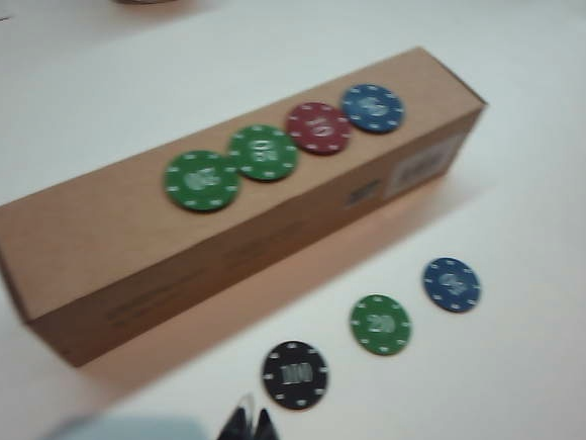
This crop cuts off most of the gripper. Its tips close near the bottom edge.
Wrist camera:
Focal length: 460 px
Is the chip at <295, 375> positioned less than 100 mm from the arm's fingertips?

No.

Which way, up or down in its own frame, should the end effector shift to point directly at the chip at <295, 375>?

Down.

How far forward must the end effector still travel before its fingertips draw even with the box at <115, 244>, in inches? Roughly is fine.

5 in.

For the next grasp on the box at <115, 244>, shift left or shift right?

Left.

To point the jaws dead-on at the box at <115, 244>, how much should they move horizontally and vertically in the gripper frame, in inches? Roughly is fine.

Left 3 in; down 1 in.

